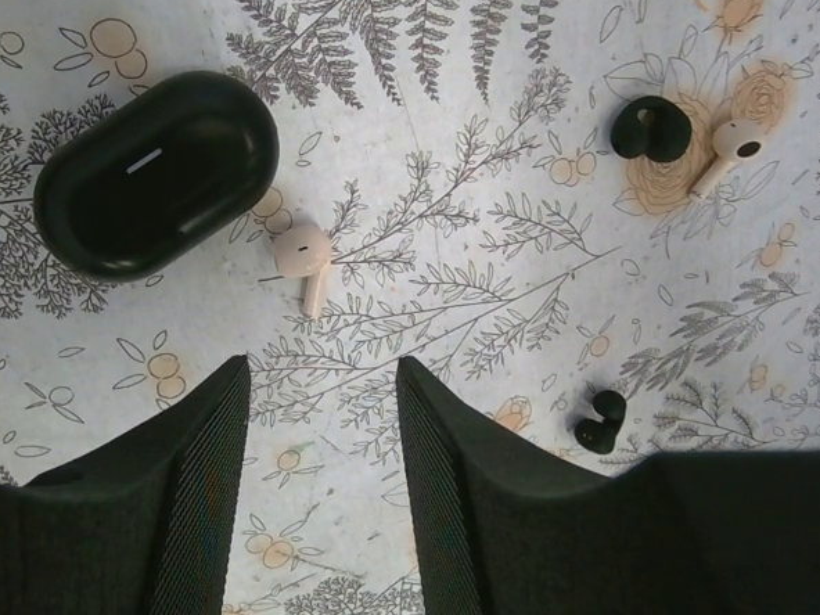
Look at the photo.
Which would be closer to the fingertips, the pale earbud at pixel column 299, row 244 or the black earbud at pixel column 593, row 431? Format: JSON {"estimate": "pale earbud"}
